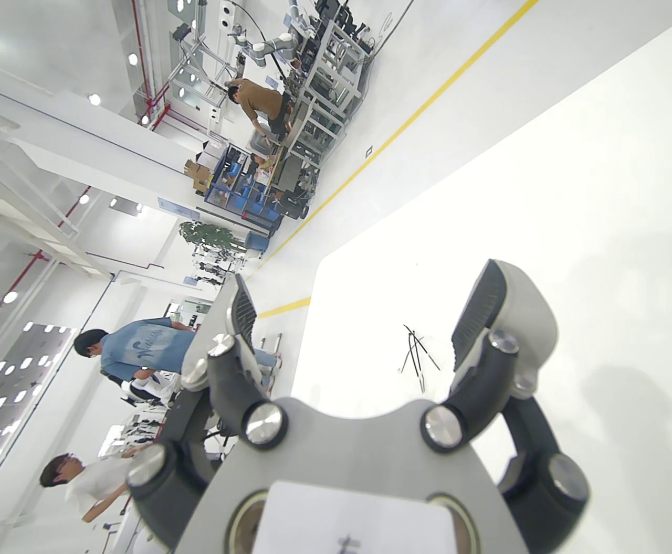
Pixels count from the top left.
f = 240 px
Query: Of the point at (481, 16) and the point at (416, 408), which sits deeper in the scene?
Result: The point at (481, 16)
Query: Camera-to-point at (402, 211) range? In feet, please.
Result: 2.0 feet
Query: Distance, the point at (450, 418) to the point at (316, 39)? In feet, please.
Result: 15.8 feet
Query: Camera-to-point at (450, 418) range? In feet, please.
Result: 0.2 feet
